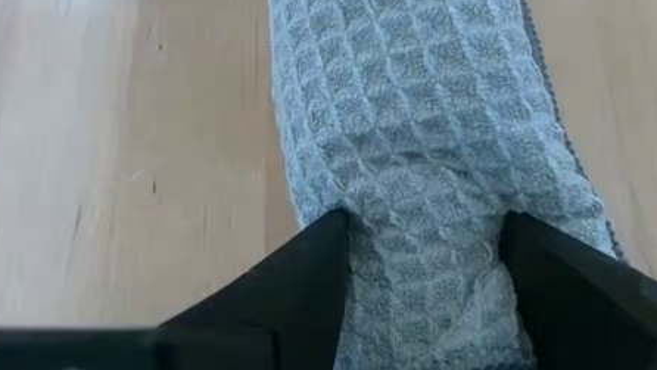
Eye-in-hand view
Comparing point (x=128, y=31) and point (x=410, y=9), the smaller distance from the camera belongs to point (x=410, y=9).
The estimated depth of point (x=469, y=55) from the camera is 10.4 centimeters.
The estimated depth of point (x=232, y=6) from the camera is 15.3 centimeters.
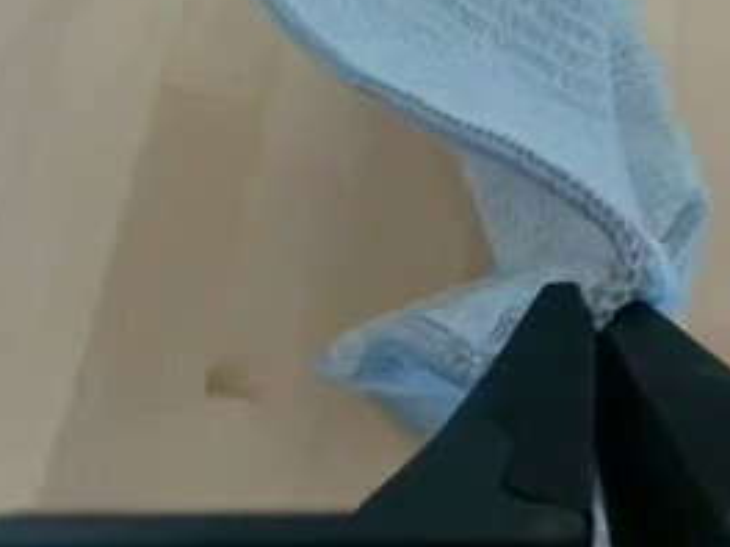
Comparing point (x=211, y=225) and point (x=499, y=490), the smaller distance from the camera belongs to point (x=499, y=490).
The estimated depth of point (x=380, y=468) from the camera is 34.8 centimeters.
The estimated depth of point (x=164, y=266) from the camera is 37.4 centimeters.
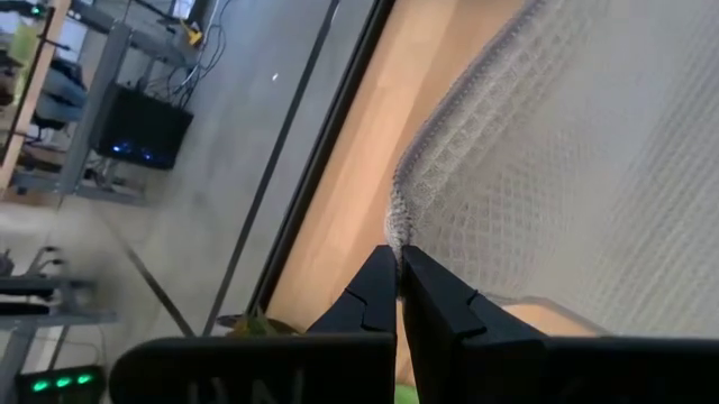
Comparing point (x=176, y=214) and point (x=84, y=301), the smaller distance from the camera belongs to point (x=176, y=214).
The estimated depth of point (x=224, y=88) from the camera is 252.1 centimeters.
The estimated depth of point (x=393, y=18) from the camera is 49.7 centimeters.
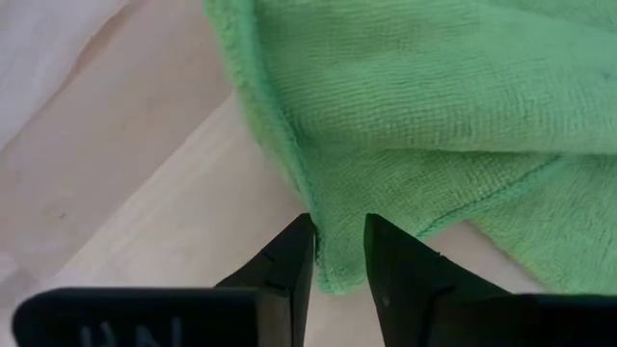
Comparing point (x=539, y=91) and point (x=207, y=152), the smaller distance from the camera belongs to point (x=539, y=91).
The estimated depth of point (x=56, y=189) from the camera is 12.3 centimeters.
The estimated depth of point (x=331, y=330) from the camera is 12.9 centimeters.
